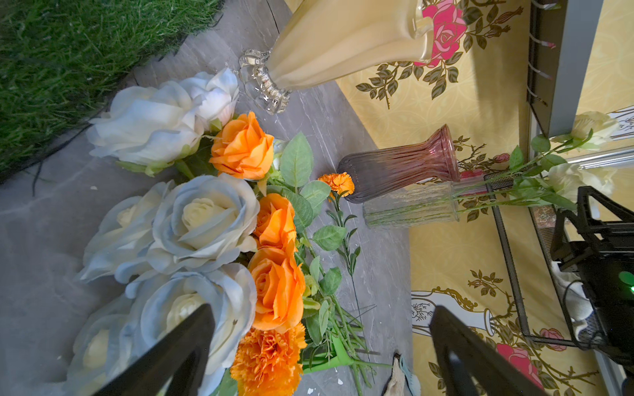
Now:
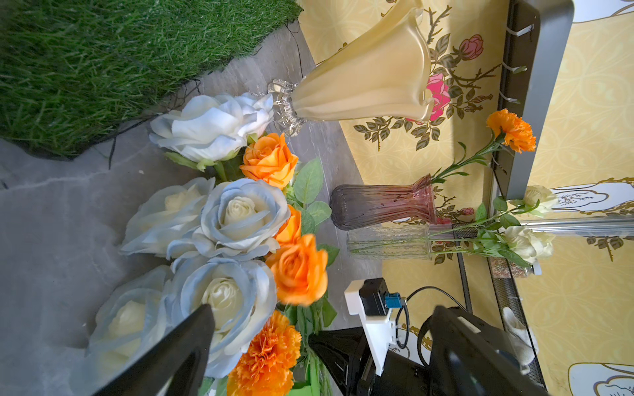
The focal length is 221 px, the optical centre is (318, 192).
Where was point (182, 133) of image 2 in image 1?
[116, 137]
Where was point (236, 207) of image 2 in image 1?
[193, 211]
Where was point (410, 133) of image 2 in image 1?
[422, 80]
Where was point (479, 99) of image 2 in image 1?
[505, 17]
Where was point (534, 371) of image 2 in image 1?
[592, 325]
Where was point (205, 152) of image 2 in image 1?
[151, 154]
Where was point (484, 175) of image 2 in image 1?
[519, 112]
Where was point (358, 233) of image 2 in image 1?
[375, 204]
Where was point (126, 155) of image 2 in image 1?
[71, 174]
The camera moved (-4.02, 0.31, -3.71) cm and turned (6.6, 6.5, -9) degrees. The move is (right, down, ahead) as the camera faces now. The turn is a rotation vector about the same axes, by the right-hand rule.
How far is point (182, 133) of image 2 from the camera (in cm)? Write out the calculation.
Same point in image 1: (116, 137)
Lens distortion: small
Without the rotation = (116, 137) rotated by (-6.6, -6.5, 9) degrees = (83, 123)
Shift in x = 83 − 182 = -99 px
Pixels from centre = 83 − 318 = -235 px
Depth = (focal length × move right − pixels from centre × move ahead) ÷ shift = (221 × (-4.02) − (-235) × (-3.71)) ÷ (-99) = (-888.42 − 871.85) ÷ (-99) = -1760.27 ÷ (-99) = 17.8 cm
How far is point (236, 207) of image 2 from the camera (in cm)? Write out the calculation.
Same point in image 1: (193, 211)
Lens distortion: small
Without the rotation = (193, 211) rotated by (-6.6, -6.5, 9) degrees = (152, 216)
Shift in x = 152 − 236 = -84 px
Pixels from centre = 152 − 318 = -166 px
Depth = (focal length × move right − pixels from centre × move ahead) ÷ shift = (221 × (-4.02) − (-166) × (-3.71)) ÷ (-84) = (-888.42 − 615.86) ÷ (-84) = -1504.28 ÷ (-84) = 17.9 cm
